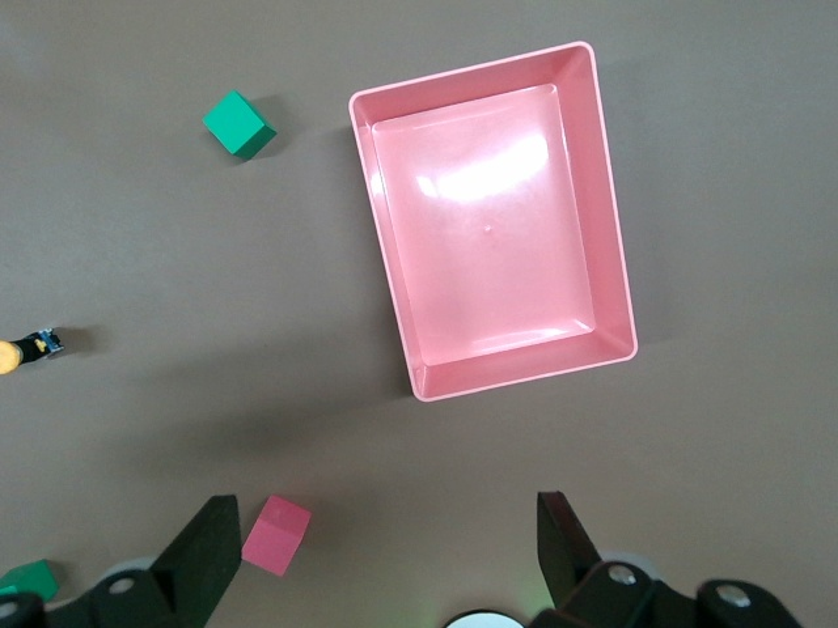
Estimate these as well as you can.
**Question:** how far ahead of the gripper tips is the pink bin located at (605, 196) along its axis
a. 36.6 centimetres
b. 60.9 centimetres
**Answer:** a

**Question:** camera view, up or down, to get the fingers pointed at the pink bin
a. up
b. down
**Answer:** a

**Question:** how far sideways is the pink bin from the tool tip
a. left: 20.0 centimetres
b. right: 20.0 centimetres
**Answer:** b

